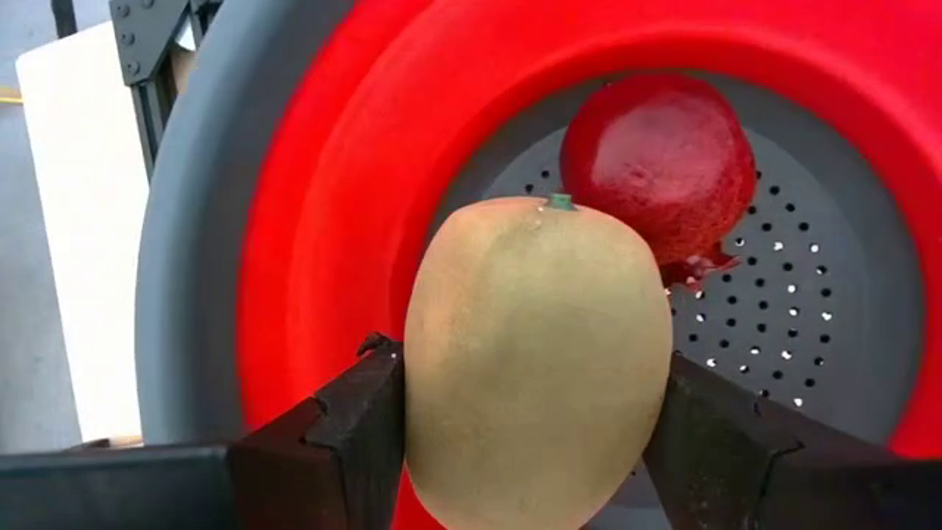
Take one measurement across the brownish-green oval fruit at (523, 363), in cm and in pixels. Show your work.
Actual span ~ 4.6 cm
Edge pixels: (405, 363), (668, 363)
Apparent span = 668 - 405 = 263 px
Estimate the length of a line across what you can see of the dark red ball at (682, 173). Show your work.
Actual span ~ 4.5 cm
Edge pixels: (587, 101), (741, 217)
Apparent span = sqrt((741 - 587)**2 + (217 - 101)**2) = 193 px
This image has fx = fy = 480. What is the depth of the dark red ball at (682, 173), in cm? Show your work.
Depth = focal length * actual span / apparent span = 480 * 4.5 / 193 = 11.2 cm
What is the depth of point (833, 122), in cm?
12.1
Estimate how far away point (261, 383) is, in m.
0.104
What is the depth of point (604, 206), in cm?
11.0
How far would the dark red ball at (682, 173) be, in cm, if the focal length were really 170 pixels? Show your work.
Depth = focal length * actual span / apparent span = 170 * 4.5 / 193 = 4.0 cm
